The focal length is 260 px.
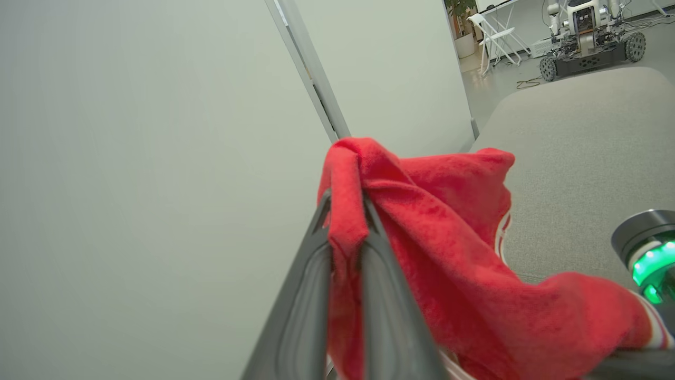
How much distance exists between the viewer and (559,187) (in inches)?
19.51

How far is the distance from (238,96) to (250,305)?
1.486 ft

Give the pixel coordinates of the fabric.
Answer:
(448,254)

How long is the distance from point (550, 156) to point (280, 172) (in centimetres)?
64.1

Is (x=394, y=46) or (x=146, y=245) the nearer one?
(x=146, y=245)

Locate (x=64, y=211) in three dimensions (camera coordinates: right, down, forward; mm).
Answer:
(-400, 44, 353)

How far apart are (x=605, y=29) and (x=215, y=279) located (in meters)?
2.74

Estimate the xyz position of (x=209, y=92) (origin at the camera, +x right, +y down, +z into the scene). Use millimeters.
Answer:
(-255, -177, 505)

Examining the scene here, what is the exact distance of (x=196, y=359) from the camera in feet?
1.56

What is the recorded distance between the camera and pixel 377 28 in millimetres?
883

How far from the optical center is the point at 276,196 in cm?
60.9

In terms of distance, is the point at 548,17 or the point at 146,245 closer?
the point at 146,245

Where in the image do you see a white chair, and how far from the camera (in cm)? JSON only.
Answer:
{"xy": [493, 36], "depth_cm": 293.6}

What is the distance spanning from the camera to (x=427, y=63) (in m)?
1.10

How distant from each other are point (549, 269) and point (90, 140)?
743 millimetres

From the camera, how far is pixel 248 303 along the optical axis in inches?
21.70

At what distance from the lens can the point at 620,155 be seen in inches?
19.45

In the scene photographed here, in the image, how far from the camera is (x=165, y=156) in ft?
1.47
